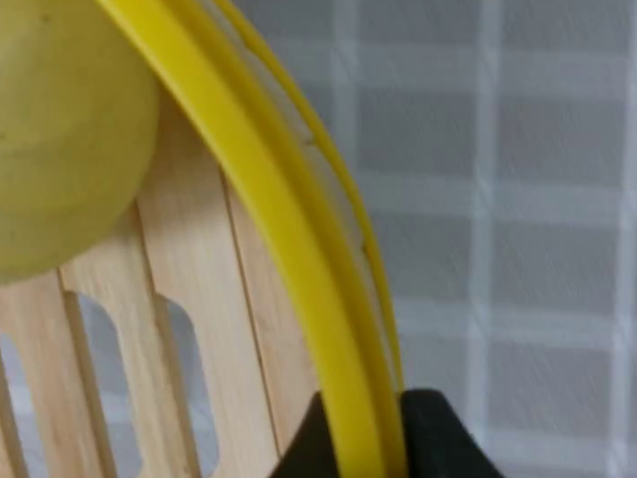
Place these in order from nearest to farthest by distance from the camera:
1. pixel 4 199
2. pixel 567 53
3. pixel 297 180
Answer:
1. pixel 297 180
2. pixel 4 199
3. pixel 567 53

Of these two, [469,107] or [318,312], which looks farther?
[469,107]

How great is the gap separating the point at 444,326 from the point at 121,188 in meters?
0.148

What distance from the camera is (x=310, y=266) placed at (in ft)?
0.263

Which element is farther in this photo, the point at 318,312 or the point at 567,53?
the point at 567,53

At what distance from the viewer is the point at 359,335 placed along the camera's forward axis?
8.4cm

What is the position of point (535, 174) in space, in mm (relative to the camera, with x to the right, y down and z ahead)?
(65, -19, 240)

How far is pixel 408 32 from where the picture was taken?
9.48 inches

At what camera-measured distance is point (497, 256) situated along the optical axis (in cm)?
24.4

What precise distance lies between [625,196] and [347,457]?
17.7 centimetres

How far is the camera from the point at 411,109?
0.243 meters

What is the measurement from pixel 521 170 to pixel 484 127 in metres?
0.017

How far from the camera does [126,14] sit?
3.06 inches

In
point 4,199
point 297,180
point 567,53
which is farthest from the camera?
point 567,53

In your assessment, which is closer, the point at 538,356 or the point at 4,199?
the point at 4,199

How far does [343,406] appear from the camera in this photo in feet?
0.278

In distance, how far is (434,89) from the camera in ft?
0.791

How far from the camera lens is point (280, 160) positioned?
0.259 ft

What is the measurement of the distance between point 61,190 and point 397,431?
0.064m

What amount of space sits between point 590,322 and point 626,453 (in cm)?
4.2

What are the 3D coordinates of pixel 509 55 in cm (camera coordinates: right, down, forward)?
(5.6, -5.4, 23.7)

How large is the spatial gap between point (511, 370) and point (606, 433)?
35 millimetres

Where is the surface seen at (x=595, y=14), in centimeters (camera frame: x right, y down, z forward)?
(8.0, -6.5, 23.2)
